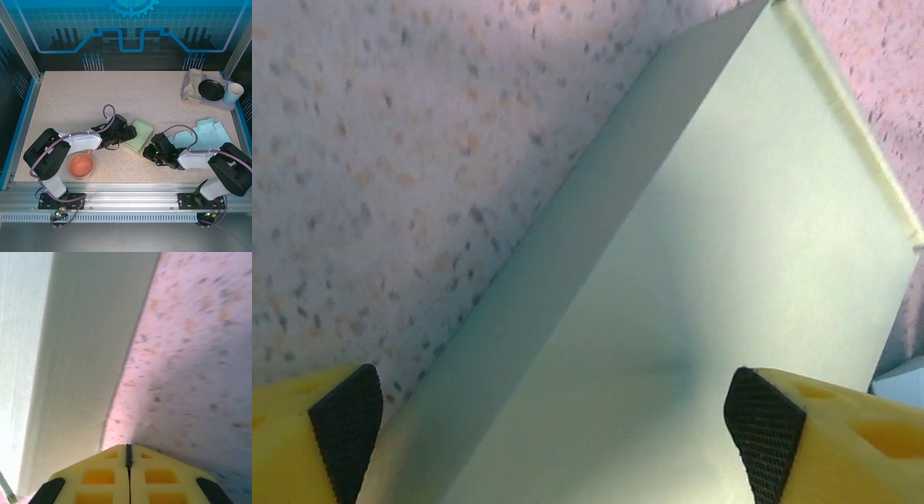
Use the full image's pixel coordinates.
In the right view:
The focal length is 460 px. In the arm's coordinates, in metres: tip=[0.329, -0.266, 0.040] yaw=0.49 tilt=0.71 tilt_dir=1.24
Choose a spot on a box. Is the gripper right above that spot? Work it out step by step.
Box: pixel (702, 271)
Where the gripper would land: (556, 390)
Error right in the image ≈ 0.032 m
Error up in the image ≈ 0.024 m
Image right, in the arm's axes = (cos(yaw), sin(yaw)) = (cos(0.49), sin(0.49)) = (0.882, 0.471)
Image up, in the arm's axes = (-sin(yaw), cos(yaw)) = (-0.471, 0.882)
Move = error right · image right + error up · image up = 0.032 · (0.882, 0.471) + 0.024 · (-0.471, 0.882) = (0.017, 0.036) m
New position = tip + move = (0.329, -0.266) + (0.017, 0.036) = (0.346, -0.230) m
Distance to move = √(0.017² + 0.036²) = 0.040 m
Lined up (within 0.02 m)? 0.040 ≥ 0.02, so no
